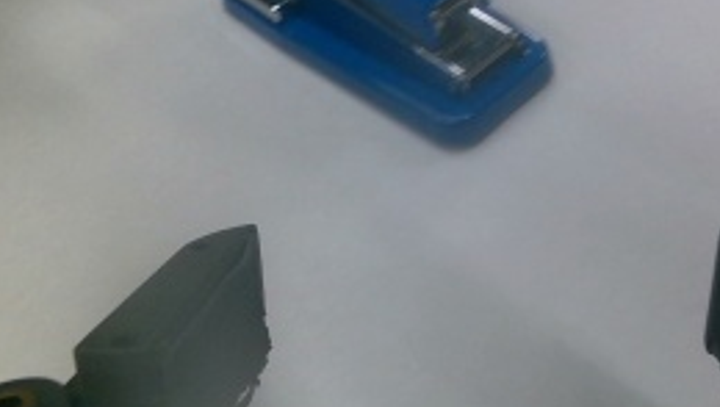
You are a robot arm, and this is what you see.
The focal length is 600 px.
nearest pick (the surface at 594,347, the surface at 400,37)	The surface at 594,347.
farther from viewpoint the surface at 150,56 vs the surface at 610,264	The surface at 150,56.
the surface at 693,366 vs the surface at 258,397 nearer	The surface at 693,366.
range to the surface at 258,314	94mm.
